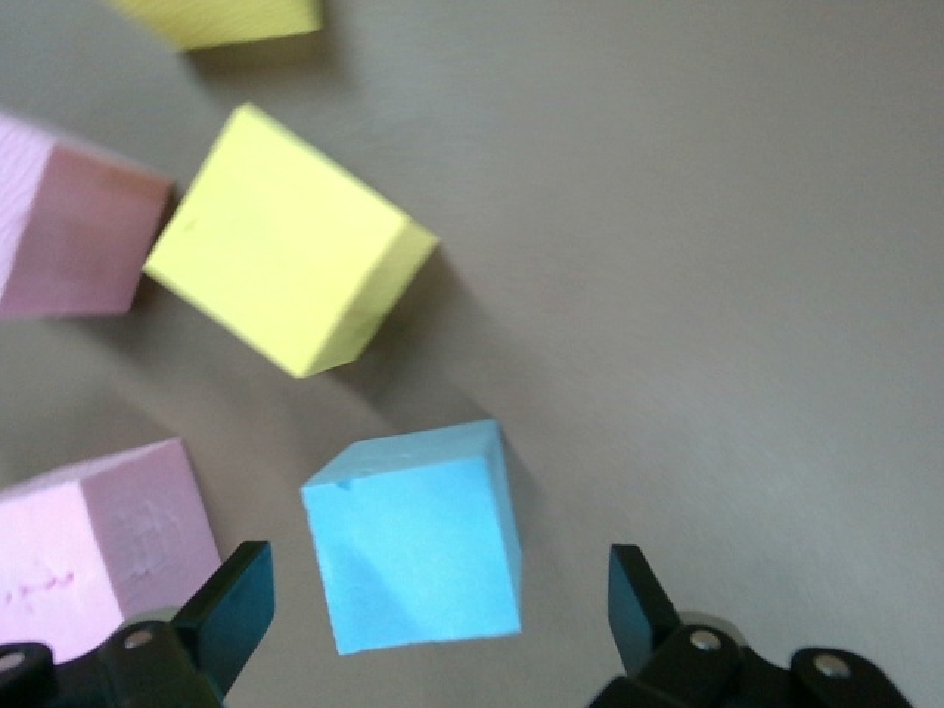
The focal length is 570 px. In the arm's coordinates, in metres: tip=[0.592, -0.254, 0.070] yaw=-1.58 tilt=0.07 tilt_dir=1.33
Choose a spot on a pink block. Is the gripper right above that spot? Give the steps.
Pink block: pixel (80, 210)
Going straight down, the gripper lands at: (446, 557)
Gap right in the picture ≈ -0.129 m
Gap up in the picture ≈ 0.114 m
Picture right, in the arm's axes = (cos(yaw), sin(yaw)) = (cos(-1.58), sin(-1.58)) = (-0.009, -1.000)
Picture up, in the arm's axes = (-sin(yaw), cos(yaw)) = (1.000, -0.009)
Move = gap right × picture right + gap up × picture up = -0.129 × (-0.009, -1.000) + 0.114 × (1.000, -0.009) = (0.115, 0.128) m
Target = tip + move = (0.592, -0.254) + (0.115, 0.128) = (0.707, -0.126) m
Distance to move = √(0.115² + 0.128²) = 0.172 m
Lined up (within 0.02 m)? 0.172 ≥ 0.02, so no
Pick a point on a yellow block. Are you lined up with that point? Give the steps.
Yellow block: pixel (283, 247)
Going straight down, the gripper lands at: (446, 557)
Gap right in the picture ≈ -0.048 m
Gap up in the picture ≈ 0.097 m
Picture right, in the arm's axes = (cos(yaw), sin(yaw)) = (cos(-1.58), sin(-1.58)) = (-0.009, -1.000)
Picture up, in the arm's axes = (-sin(yaw), cos(yaw)) = (1.000, -0.009)
Move = gap right × picture right + gap up × picture up = -0.048 × (-0.009, -1.000) + 0.097 × (1.000, -0.009) = (0.097, 0.047) m
Target = tip + move = (0.592, -0.254) + (0.097, 0.047) = (0.689, -0.207) m
Distance to move = √(0.097² + 0.047²) = 0.108 m
Lined up (within 0.02 m)? 0.108 ≥ 0.02, so no
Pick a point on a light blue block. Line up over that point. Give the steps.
Light blue block: pixel (410, 516)
Going straight down, the gripper lands at: (446, 557)
Gap right in the picture ≈ -0.011 m
Gap up in the picture ≈ 0.013 m
Picture right, in the arm's axes = (cos(yaw), sin(yaw)) = (cos(-1.58), sin(-1.58)) = (-0.009, -1.000)
Picture up, in the arm's axes = (-sin(yaw), cos(yaw)) = (1.000, -0.009)
Move = gap right × picture right + gap up × picture up = -0.011 × (-0.009, -1.000) + 0.013 × (1.000, -0.009) = (0.013, 0.011) m
Target = tip + move = (0.592, -0.254) + (0.013, 0.011) = (0.605, -0.243) m
Distance to move = √(0.013² + 0.011²) = 0.017 m
Already lined up (within 0.02 m)? 0.017 < 0.02, so yes
